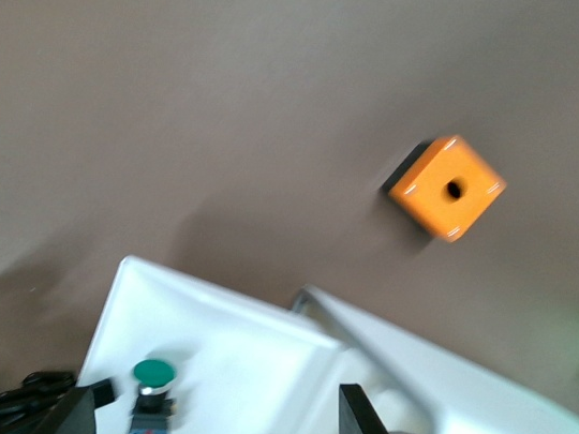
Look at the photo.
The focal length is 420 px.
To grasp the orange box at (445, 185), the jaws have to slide right.
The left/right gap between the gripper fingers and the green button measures 0.07m to the left.
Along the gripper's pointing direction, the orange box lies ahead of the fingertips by 0.25m.
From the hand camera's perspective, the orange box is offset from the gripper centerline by 0.09m up.
